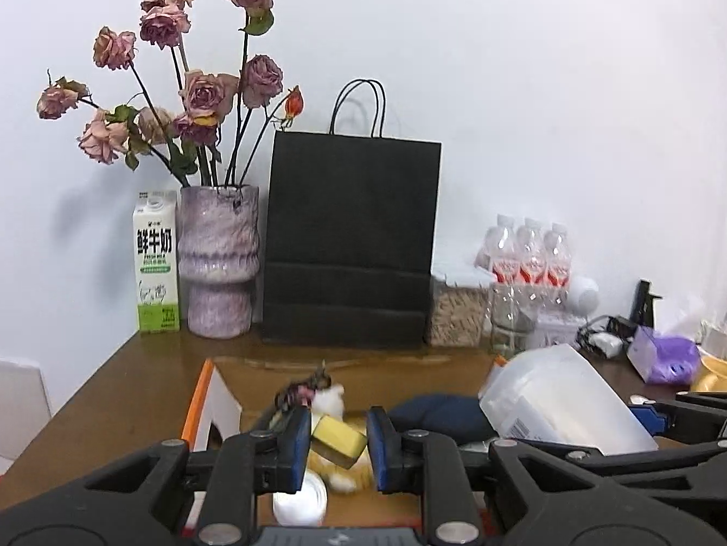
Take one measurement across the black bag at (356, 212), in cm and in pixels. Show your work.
Actual size ≈ 24.7 cm
Edge pixels: (268, 207), (434, 218)
Apparent size = √((434 − 268)² + (218 − 207)²) = 166 px
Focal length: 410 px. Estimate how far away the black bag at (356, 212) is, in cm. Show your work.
Depth = focal length × actual size / apparent size = 410 × 24.7 / 166 = 61.0 cm
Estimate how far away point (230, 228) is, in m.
0.576
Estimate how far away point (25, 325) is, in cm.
73.0
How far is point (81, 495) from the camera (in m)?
0.061
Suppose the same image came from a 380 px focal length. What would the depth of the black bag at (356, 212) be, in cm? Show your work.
Depth = focal length × actual size / apparent size = 380 × 24.7 / 166 = 56.5 cm
